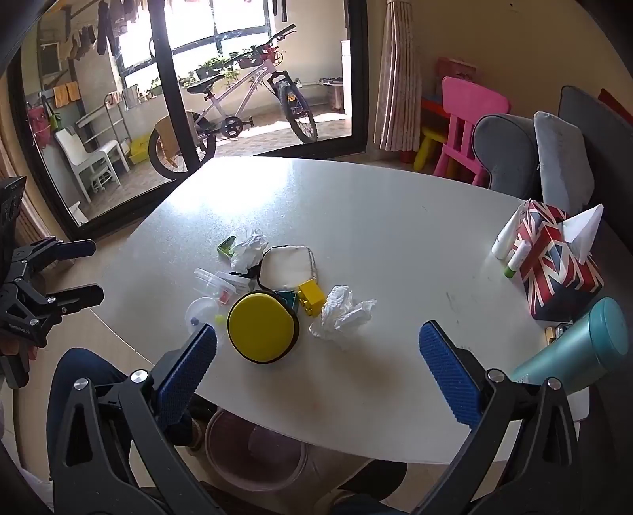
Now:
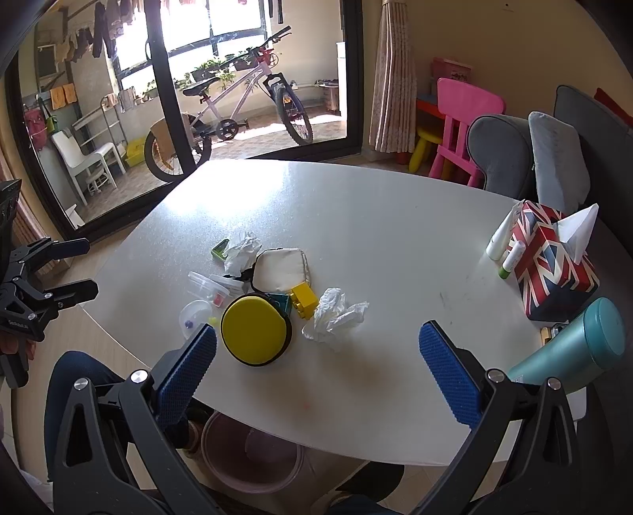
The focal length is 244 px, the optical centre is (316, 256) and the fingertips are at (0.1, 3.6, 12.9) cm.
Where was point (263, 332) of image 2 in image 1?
[270, 329]
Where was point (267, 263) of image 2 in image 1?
[273, 260]
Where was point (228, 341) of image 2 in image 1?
[234, 338]
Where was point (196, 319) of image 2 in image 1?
[202, 316]
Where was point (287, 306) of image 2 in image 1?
[294, 303]
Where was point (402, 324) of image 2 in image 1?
[407, 322]
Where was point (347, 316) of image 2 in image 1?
[354, 313]
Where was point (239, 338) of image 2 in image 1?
[245, 336]
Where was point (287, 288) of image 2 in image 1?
[294, 285]
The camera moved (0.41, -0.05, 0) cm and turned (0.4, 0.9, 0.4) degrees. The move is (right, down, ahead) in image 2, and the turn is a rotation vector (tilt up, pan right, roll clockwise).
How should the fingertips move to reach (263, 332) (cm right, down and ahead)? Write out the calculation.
Same point in image 1: (270, 329)
Lens distortion: small
Without the rotation = (270, 329) rotated by (-0.4, -0.9, -0.4) degrees = (266, 331)
Shift in x = 266 - 263 = 3 px, too small to triangulate
Depth ≈ 23.7 cm
Right of the camera ≈ -5.4 cm
Down from the camera ≈ 7.7 cm
Offset = (right, down, depth) - fingertips = (-5.4, 7.7, 23.7) - (0.1, 3.6, 12.9) = (-5.5, 4.1, 10.8) cm
Would closing now pinch that exact spot? no
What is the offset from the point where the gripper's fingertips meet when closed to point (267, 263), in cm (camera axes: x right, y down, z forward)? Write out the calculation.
Same point in image 1: (273, 260)
Lens distortion: small
Without the rotation = (273, 260) rotated by (-0.4, -0.9, -0.4) degrees = (269, 262)
Shift in x = 269 - 267 = 2 px, too small to triangulate
Depth ≈ 33.3 cm
Right of the camera = (x - centre x) * depth / focal length = (267 - 316) * 33.3 / 244 = -6.7 cm
Down from the camera = (y - centre y) * depth / focal length = (263 - 256) * 33.3 / 244 = 1.0 cm
Offset = (right, down, depth) - fingertips = (-6.7, 1.0, 33.3) - (0.1, 3.6, 12.9) = (-6.8, -2.6, 20.4) cm
Would closing now pinch that exact spot? no
